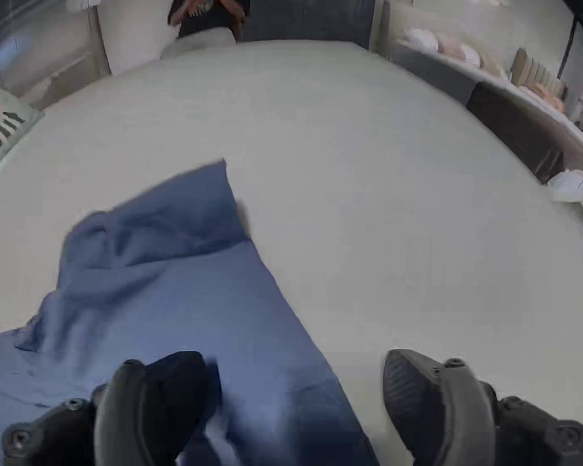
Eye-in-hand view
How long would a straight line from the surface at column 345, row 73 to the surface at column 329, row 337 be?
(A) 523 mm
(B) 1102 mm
(A) 523 mm
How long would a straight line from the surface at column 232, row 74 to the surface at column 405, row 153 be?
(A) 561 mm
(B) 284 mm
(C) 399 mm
(C) 399 mm
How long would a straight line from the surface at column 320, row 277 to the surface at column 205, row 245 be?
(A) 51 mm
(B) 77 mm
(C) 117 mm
(B) 77 mm
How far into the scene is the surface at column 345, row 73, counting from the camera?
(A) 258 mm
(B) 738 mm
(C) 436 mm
(C) 436 mm
